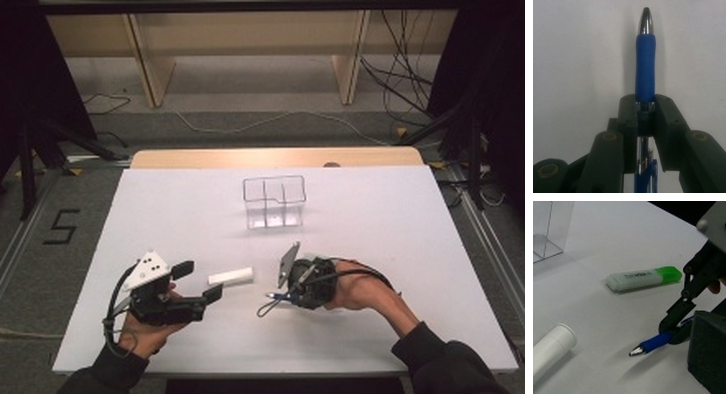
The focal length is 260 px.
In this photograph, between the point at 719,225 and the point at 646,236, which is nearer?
the point at 719,225

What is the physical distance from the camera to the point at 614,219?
1.690ft

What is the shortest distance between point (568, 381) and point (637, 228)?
0.363 m

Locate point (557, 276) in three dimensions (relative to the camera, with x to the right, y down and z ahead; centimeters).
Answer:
(-9.2, -2.7, 32.0)

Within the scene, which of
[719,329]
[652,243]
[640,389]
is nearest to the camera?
[719,329]

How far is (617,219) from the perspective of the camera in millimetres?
519

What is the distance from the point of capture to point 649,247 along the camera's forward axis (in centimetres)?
46.5

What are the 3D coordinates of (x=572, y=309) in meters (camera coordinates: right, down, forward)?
(-0.063, 0.014, 0.283)

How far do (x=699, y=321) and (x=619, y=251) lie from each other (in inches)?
13.42

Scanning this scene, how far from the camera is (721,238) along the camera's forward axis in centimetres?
21.5

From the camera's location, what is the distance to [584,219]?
0.473 meters

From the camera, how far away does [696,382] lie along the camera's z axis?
0.876 ft

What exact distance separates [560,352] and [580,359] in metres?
0.027

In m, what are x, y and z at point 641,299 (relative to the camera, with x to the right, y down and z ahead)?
(0.014, 0.002, 0.342)

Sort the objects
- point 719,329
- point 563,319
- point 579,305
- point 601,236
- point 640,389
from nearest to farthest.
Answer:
point 719,329 < point 640,389 < point 563,319 < point 579,305 < point 601,236

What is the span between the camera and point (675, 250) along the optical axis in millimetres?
485

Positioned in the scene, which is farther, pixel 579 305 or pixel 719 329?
pixel 579 305

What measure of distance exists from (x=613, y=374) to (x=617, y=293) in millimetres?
123

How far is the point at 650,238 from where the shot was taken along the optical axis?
49.2 cm

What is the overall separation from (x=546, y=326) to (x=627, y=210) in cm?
39.4

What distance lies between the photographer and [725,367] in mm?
83

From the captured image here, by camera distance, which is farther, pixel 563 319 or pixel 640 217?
pixel 640 217

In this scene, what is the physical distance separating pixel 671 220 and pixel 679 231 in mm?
44
